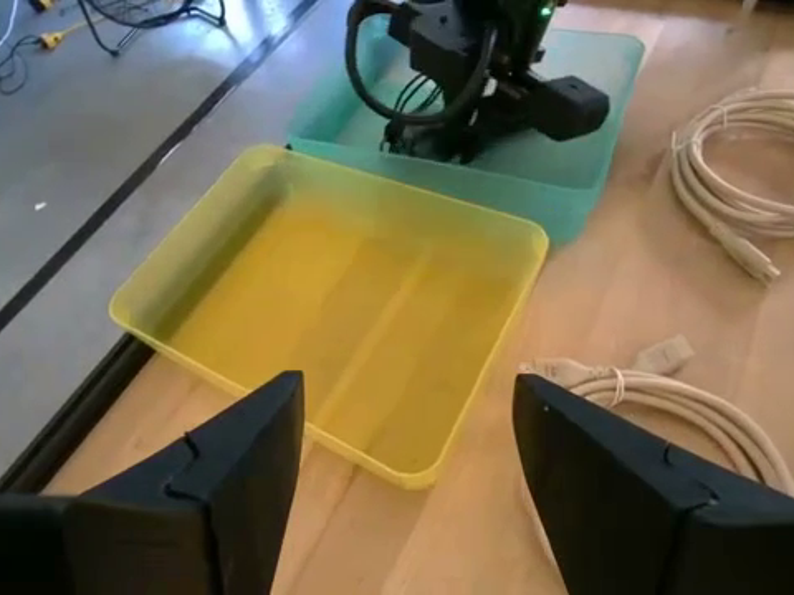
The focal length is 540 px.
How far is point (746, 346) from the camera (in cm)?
35.3
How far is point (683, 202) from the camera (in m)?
0.417
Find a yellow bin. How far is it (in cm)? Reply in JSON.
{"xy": [338, 314], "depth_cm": 41.8}
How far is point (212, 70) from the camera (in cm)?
217.0
